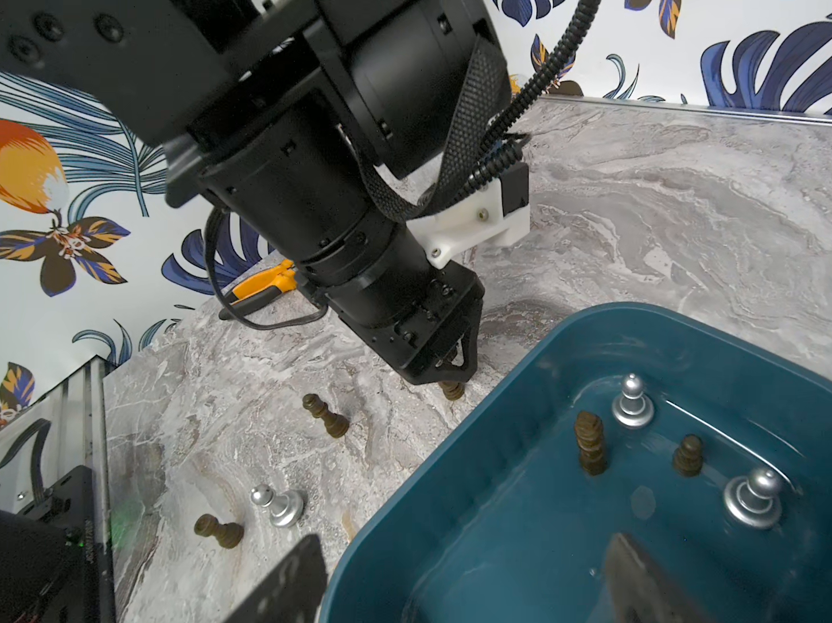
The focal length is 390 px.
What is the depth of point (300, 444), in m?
0.33
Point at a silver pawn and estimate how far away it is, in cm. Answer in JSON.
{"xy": [632, 407], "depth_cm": 24.6}
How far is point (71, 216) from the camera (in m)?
0.48
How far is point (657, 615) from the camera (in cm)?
7.1
